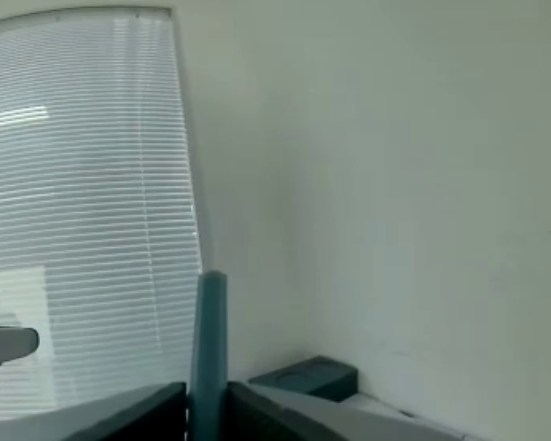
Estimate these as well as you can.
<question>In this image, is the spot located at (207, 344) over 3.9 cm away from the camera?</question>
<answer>yes</answer>
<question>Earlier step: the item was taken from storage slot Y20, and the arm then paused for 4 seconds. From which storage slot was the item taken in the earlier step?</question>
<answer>Slot Y20</answer>
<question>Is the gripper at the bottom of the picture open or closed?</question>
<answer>Closed or nearly closed</answer>
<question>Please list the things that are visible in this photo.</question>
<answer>The photo shows a window with white blinds, pale walls, an upright blue-grey object, a dark box-like object, black gripper fingers and part of a grey object at the left edge.</answer>
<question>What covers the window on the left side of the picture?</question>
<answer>White horizontal blinds</answer>
